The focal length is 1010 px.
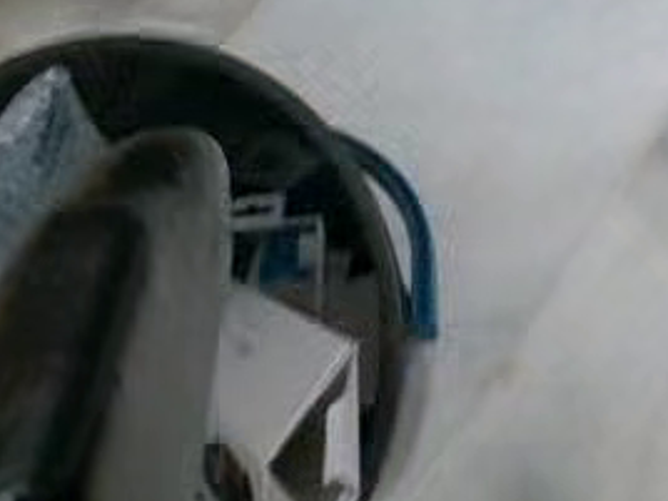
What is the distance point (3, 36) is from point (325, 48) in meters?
0.28

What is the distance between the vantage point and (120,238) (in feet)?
0.23

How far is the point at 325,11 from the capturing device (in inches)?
29.84

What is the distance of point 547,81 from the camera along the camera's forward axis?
705mm

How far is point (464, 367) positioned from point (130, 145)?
601 mm

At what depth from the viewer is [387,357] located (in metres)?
0.48

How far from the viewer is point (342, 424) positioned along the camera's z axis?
1.334 ft

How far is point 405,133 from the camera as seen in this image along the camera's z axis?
71.2cm

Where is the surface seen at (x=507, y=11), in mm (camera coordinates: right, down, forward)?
(127, -175, 723)

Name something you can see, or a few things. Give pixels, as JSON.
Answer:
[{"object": "white box", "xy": [275, 417]}]

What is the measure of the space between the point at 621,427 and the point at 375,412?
228 millimetres

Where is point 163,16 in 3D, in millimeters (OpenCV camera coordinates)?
(-135, -186, 796)

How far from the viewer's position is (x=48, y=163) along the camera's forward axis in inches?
19.41

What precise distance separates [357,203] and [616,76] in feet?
1.05

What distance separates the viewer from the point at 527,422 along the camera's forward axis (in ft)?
2.15
